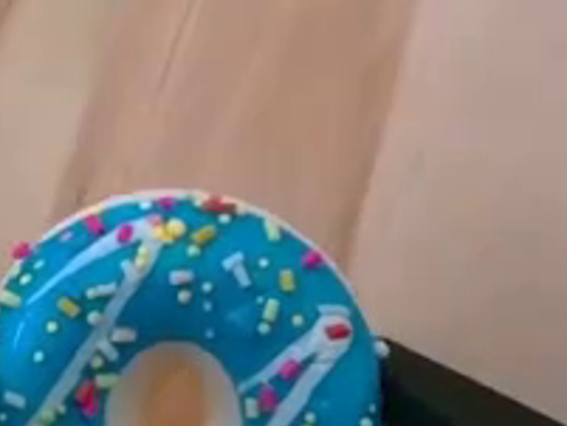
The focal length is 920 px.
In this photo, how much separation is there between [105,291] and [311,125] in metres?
0.06

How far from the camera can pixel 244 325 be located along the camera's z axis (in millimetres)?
94

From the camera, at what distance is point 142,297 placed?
91 mm

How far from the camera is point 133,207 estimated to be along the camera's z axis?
9.6 cm

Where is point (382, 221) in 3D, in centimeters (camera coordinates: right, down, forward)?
(1.3, 0.1, 13.9)

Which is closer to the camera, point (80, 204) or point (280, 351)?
point (280, 351)

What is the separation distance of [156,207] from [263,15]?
0.06 metres

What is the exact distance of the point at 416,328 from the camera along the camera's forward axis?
0.14 meters

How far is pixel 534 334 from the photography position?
5.51 inches

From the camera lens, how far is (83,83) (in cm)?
13.4

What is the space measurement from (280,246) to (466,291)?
0.167 ft

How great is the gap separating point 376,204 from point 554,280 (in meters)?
0.03

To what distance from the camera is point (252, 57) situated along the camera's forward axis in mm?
139

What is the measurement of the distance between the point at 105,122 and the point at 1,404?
0.182 feet

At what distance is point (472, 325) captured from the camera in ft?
0.46

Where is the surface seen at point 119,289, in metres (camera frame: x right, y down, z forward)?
(-0.017, 0.008, 0.091)

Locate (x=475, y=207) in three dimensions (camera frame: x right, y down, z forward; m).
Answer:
(0.027, -0.001, 0.142)

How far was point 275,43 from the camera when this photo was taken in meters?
0.14

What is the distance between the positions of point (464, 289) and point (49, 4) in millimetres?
74
